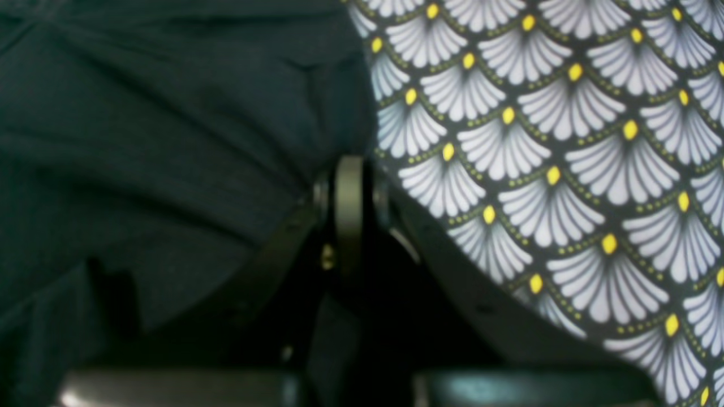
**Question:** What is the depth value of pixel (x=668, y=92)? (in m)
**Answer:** about 0.112 metres

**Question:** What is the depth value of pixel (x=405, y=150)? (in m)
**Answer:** about 0.125 metres

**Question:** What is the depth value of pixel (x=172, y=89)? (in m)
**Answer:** about 0.137 metres

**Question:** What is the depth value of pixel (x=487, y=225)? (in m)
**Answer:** about 0.116 metres

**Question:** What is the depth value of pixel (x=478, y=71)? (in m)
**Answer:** about 0.126 metres

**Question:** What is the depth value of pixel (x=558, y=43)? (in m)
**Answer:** about 0.121 metres

